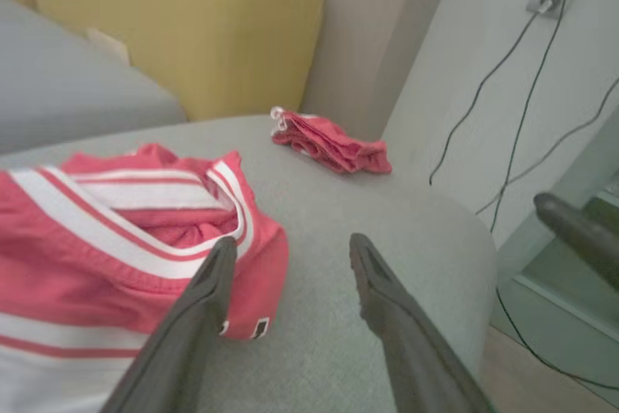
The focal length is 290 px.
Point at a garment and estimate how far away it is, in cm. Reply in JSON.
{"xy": [313, 135], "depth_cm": 40.9}
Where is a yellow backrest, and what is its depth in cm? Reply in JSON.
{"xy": [221, 42], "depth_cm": 58.8}
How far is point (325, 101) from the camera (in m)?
0.827
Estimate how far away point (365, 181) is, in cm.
43.9
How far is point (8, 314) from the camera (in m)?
0.105
